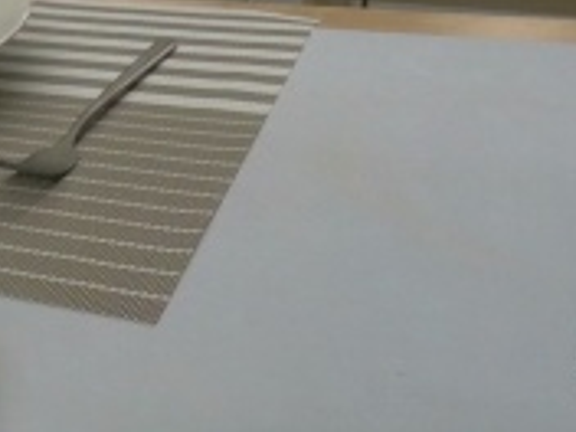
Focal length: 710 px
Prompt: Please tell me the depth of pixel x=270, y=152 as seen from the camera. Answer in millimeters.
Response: 318

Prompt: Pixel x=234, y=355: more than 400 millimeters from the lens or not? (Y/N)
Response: N

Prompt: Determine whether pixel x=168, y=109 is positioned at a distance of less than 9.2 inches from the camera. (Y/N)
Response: N

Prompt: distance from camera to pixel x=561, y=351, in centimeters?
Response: 22.0

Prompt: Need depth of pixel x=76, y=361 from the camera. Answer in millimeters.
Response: 210

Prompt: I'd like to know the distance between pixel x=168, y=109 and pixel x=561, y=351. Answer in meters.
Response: 0.213

